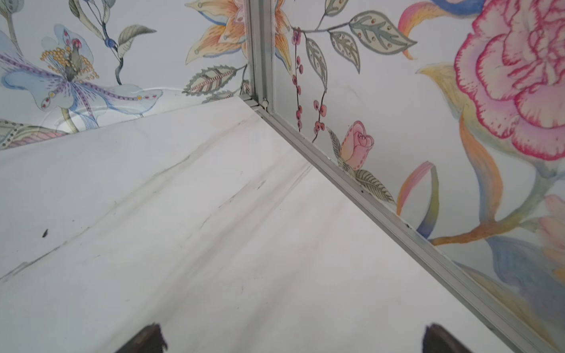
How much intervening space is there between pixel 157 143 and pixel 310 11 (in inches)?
10.46

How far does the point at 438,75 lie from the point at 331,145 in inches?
7.44

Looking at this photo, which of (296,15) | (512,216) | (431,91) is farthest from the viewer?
(296,15)

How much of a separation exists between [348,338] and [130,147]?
334 millimetres

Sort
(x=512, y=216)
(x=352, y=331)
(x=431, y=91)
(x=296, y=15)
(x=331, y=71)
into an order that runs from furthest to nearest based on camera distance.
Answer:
(x=296, y=15), (x=331, y=71), (x=431, y=91), (x=512, y=216), (x=352, y=331)

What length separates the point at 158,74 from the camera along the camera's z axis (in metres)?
0.458

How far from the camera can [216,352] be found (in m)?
0.174

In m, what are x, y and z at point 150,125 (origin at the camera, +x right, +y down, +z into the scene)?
(-0.195, -0.069, 0.404)

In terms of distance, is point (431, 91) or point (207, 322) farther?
point (431, 91)

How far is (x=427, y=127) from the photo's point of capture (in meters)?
0.266

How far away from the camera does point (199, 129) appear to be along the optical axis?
39.7 cm

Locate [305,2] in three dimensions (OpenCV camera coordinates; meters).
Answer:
(0.032, -0.222, 0.376)

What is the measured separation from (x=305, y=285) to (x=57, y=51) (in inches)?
17.49

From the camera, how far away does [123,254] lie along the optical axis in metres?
0.233

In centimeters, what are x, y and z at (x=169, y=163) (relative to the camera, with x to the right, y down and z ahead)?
(-13.9, -1.5, 33.4)

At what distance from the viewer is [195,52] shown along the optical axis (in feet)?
1.536

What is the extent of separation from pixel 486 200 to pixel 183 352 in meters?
0.270

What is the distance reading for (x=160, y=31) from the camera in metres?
0.430

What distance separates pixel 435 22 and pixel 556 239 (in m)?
0.189

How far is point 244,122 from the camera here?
41.3 cm

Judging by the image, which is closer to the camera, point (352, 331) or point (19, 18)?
point (352, 331)

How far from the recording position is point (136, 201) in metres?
0.283

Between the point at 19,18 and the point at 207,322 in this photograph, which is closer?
the point at 207,322
